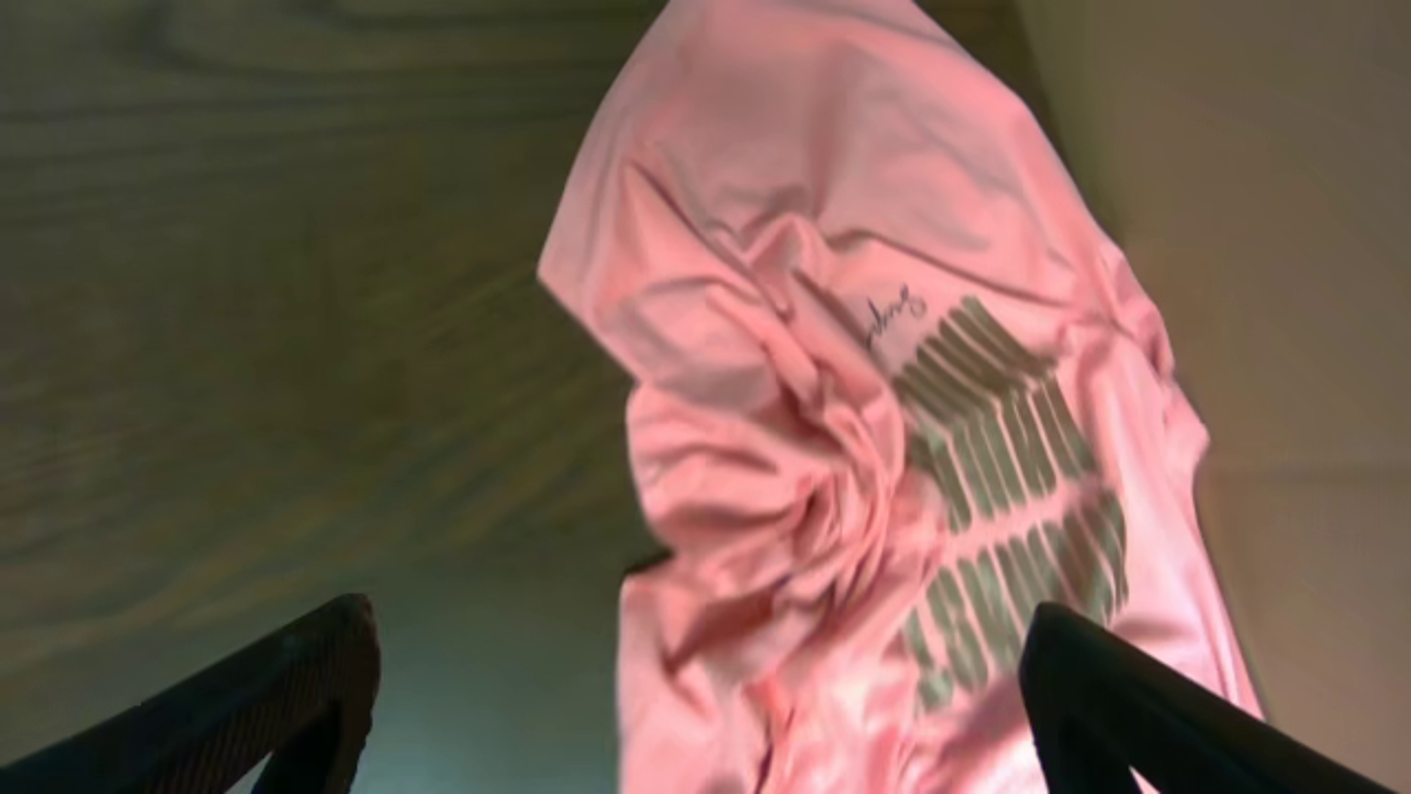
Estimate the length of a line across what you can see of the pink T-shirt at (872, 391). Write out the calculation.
True size ≈ 29.2 cm
Endpoints: (628, 431), (1166, 345)
Size in pixels = √((1166 - 628)² + (431 - 345)²) = 545 px
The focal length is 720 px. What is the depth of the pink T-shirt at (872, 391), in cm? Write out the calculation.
Distance = focal length · true size / size in pixels = 720 · 29.2 / 545 = 38.6 cm
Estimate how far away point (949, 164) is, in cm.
38.9
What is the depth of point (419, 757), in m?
0.317
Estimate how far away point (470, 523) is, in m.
0.333
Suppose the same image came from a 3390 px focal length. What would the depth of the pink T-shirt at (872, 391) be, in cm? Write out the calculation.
Distance = focal length · true size / size in pixels = 3390 · 29.2 / 545 = 181.6 cm
